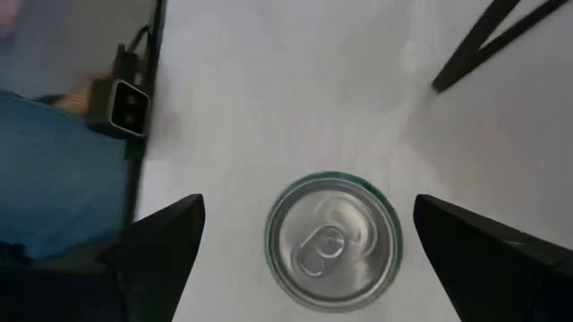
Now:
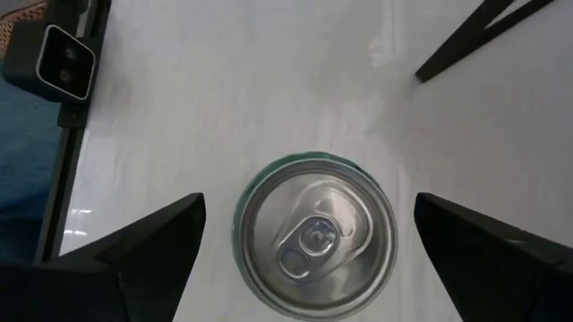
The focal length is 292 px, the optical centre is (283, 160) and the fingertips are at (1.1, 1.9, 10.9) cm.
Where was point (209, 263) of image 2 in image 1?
[248, 267]
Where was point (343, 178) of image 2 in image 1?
[351, 194]
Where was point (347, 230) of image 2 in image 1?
[355, 236]
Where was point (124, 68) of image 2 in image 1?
[173, 105]
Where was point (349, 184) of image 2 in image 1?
[357, 199]
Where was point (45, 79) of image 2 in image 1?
[114, 123]
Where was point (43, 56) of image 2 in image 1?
[114, 106]
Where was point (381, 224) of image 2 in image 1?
[384, 230]
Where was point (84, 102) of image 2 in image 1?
[143, 137]
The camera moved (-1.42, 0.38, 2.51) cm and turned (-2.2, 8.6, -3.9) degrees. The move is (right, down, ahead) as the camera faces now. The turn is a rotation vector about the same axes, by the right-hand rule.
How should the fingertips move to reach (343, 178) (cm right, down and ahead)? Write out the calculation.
In image 1: (351, 194)
Lens distortion: small
Corrected for the turn = (351, 194) rotated by (2.2, -8.6, 3.9) degrees = (304, 185)
Parallax in x = 304 - 343 = -39 px
Pixels from centre = 304 - 283 = 21 px
Depth = (focal length * move right - pixels from centre * move ahead) / parallax = (292 * (-1.42) - 21 * 2.51) / (-39) = (-414.64 - 52.71) / (-39) = -467.35 / (-39) = 12.0 cm
Right of the camera = (x - centre x) * depth / focal length = (343 - 283) * 12.0 / 292 = 2.5 cm
Down from the camera = (y - centre y) * depth / focal length = (178 - 160) * 12.0 / 292 = 0.7 cm
Offset = (right, down, depth) - fingertips = (2.5, 0.7, 12.0) - (1.1, 1.9, 10.9) = (1.4, -1.2, 1.1) cm
Between the fingers? maybe
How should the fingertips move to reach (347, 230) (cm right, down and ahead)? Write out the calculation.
In image 1: (355, 236)
Lens distortion: small
Corrected for the turn = (355, 236) rotated by (2.2, -8.6, 3.9) degrees = (305, 226)
Parallax in x = 305 - 347 = -42 px
Pixels from centre = 305 - 283 = 22 px
Depth = (focal length * move right - pixels from centre * move ahead) / parallax = (292 * (-1.42) - 22 * 2.51) / (-42) = (-414.64 - 55.22) / (-42) = -469.86 / (-42) = 11.2 cm
Right of the camera = (x - centre x) * depth / focal length = (347 - 283) * 11.2 / 292 = 2.5 cm
Down from the camera = (y - centre y) * depth / focal length = (230 - 160) * 11.2 / 292 = 2.7 cm
Offset = (right, down, depth) - fingertips = (2.5, 2.7, 11.2) - (1.1, 1.9, 10.9) = (1.4, 0.8, 0.3) cm
Between the fingers? yes
